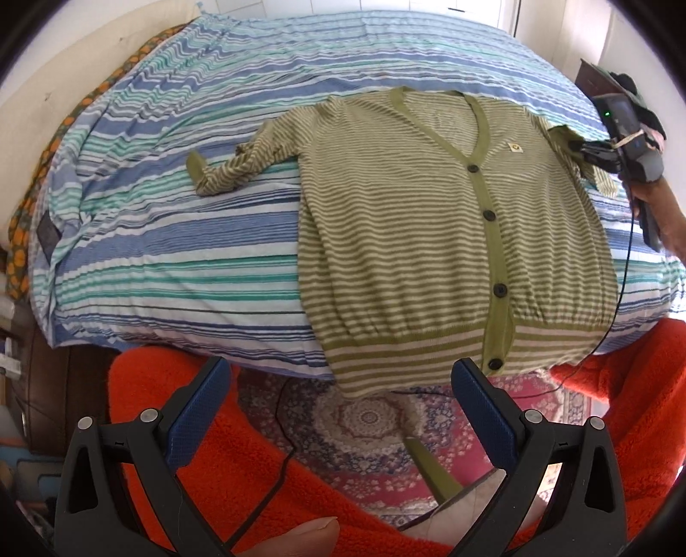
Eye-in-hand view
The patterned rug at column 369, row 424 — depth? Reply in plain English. Looks like 605 millimetres.
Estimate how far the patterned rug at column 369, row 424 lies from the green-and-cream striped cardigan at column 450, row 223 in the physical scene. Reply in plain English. Around 551 millimetres, point to point.
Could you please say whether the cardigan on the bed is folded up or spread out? The cardigan is spread out on the bed.
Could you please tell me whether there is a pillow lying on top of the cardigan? No, there isn't.
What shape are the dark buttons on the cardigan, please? The dark buttons are round.
